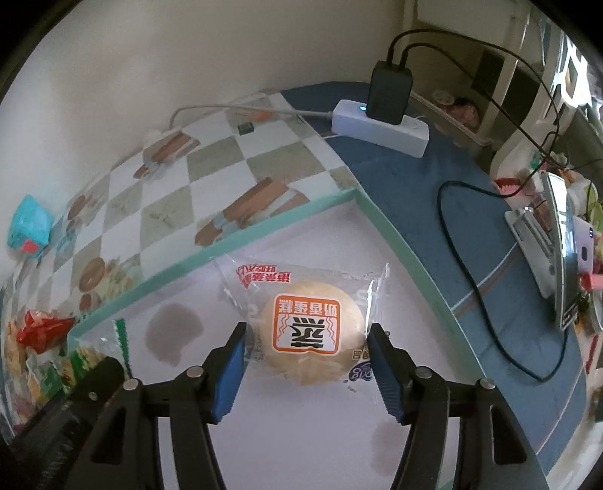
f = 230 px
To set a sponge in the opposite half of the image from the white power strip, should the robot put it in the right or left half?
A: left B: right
A
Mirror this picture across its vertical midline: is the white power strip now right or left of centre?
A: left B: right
A
